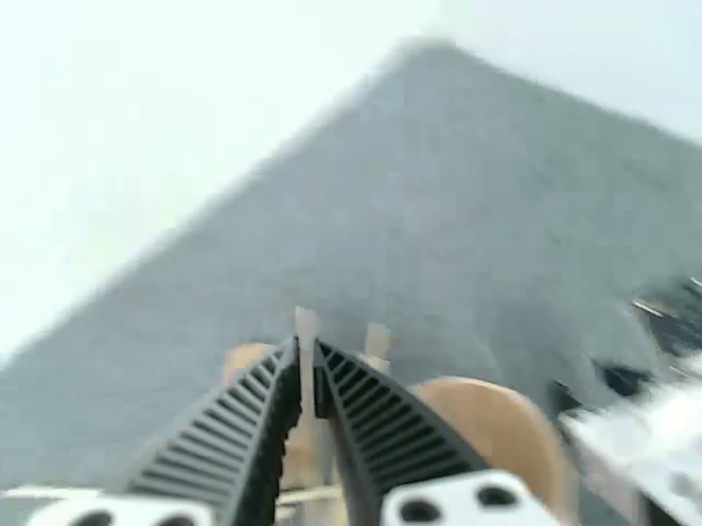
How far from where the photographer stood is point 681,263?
18.54 inches

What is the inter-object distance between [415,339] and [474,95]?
31.8cm

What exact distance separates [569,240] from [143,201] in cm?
41.3

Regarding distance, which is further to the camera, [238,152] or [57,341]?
[238,152]

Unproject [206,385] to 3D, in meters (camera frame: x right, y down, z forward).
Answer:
(-0.104, 0.099, 0.388)

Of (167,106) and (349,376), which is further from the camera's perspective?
(167,106)

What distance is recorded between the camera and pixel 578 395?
1.317 ft

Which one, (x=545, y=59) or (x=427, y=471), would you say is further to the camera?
(x=545, y=59)

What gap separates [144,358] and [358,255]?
0.654 feet

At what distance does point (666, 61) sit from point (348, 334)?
1.723ft

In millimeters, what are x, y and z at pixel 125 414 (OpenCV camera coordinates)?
(-160, 117, 374)

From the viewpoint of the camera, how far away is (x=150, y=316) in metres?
0.417

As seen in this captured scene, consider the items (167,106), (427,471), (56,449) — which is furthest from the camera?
(167,106)

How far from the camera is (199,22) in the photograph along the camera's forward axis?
45.6 cm

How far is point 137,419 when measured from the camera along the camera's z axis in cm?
37.2

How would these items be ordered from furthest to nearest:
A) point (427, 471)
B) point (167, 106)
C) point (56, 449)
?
1. point (167, 106)
2. point (56, 449)
3. point (427, 471)

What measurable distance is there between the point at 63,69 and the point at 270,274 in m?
0.240

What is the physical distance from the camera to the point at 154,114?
492 millimetres

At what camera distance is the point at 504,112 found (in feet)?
1.866

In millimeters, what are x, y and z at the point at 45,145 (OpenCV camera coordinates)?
(-265, -101, 451)

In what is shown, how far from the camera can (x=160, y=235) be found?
18.29 inches

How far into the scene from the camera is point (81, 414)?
37.5 cm

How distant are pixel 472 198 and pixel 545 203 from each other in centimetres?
7.4
